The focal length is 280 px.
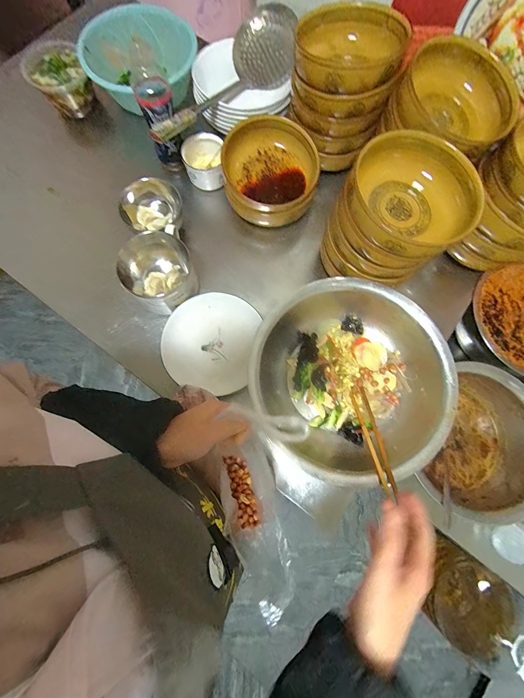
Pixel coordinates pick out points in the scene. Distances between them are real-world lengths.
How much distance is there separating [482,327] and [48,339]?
1739 mm

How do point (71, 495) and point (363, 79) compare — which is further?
point (363, 79)

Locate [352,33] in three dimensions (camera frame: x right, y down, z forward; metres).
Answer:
(0.170, -0.593, 0.522)

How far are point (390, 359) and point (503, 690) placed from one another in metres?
1.415

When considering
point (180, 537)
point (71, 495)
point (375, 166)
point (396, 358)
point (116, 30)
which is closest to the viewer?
point (71, 495)

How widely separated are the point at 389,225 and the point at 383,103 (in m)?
0.276

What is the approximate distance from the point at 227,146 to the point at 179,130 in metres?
0.098

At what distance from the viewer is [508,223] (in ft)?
1.599

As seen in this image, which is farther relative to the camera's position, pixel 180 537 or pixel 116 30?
pixel 116 30

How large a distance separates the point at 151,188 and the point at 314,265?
0.385 m

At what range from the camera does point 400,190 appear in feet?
1.519

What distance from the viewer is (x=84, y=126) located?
722mm

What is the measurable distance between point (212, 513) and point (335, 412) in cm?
27.6

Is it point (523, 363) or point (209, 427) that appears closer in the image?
point (209, 427)

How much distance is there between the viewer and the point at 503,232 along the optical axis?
500 mm

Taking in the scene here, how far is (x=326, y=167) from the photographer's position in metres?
0.654

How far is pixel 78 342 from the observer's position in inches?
53.43

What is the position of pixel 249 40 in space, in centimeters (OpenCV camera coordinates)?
(-2.8, -69.7, 62.6)

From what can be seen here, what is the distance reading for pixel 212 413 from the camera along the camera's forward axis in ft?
1.021

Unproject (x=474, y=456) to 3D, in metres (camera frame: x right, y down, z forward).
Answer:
(0.462, 0.234, 0.603)

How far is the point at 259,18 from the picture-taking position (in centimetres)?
60.5

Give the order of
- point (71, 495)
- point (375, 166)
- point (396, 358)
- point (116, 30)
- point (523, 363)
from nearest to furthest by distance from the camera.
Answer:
1. point (71, 495)
2. point (375, 166)
3. point (396, 358)
4. point (523, 363)
5. point (116, 30)

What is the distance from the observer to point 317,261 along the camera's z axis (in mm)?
641
